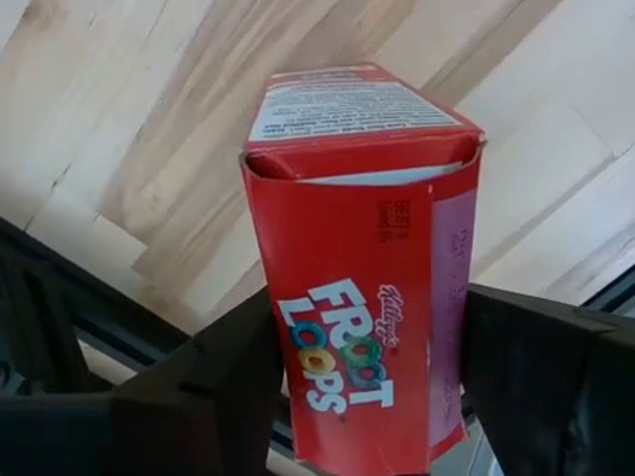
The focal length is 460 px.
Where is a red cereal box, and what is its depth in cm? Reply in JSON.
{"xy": [362, 155], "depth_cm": 6.8}
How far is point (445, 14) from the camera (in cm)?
17.4
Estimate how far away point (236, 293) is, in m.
0.228
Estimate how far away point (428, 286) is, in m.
0.076
